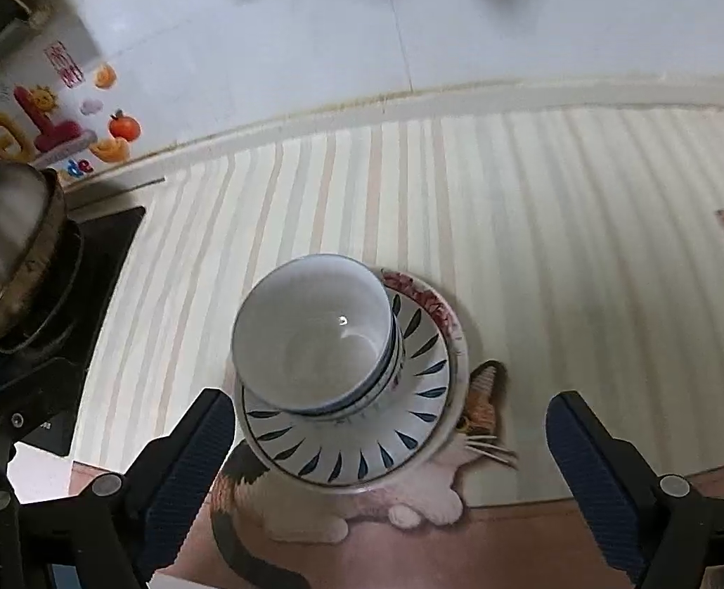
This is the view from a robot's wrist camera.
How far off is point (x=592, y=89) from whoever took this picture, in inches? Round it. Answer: Estimated at 19 inches.
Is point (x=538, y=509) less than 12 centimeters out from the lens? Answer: No
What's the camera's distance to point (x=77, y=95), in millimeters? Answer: Estimated at 514 millimeters.
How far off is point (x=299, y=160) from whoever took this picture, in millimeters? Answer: Approximately 575 millimeters.
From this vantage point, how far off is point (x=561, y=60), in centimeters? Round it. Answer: It's roughly 45 centimeters from the lens.
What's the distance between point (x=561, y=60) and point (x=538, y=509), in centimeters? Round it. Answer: ~51 centimeters
